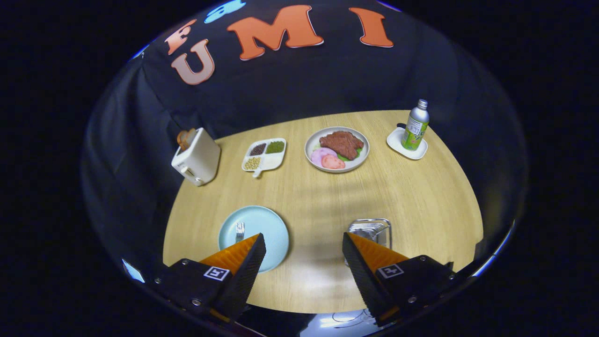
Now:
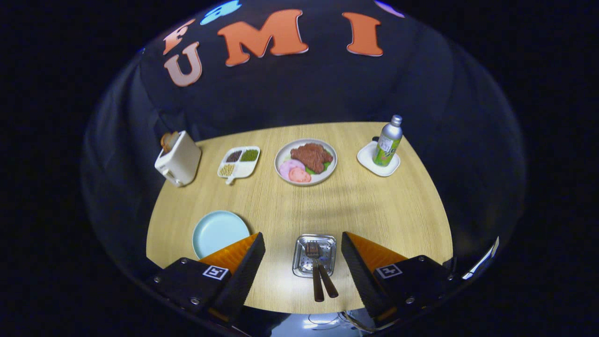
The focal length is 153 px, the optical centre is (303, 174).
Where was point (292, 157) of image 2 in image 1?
[321, 145]
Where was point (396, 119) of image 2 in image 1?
[422, 102]
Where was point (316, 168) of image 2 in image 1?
[349, 154]
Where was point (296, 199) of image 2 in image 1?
[333, 187]
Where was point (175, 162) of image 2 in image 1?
[194, 158]
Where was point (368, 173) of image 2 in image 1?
[400, 157]
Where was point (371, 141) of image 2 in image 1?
[397, 127]
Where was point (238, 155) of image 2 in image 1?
[263, 147]
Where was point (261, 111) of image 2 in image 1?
[281, 104]
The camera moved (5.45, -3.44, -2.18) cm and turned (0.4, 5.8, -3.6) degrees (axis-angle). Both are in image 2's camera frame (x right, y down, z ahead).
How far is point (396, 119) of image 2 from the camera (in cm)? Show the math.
Match in image 1: (422, 102)
Lens distortion: too large to triangulate
Estimated depth ≈ 31.3 cm
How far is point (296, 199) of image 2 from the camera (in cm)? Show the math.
Match in image 1: (333, 187)
Lens distortion: small
Corrected for the turn = (333, 187) rotated by (-0.4, -5.8, 3.6) degrees = (316, 189)
Shift in x = 316 - 296 = 20 px
Pixels from centre = 316 - 303 = 13 px
Depth = (focal length * move right - pixels from centre * move ahead) / shift = (153 * 5.45 - 13 * (-2.18)) / 20 = (833.85 - (-28.34)) / 20 = 862.19 / 20 = 43.1 cm
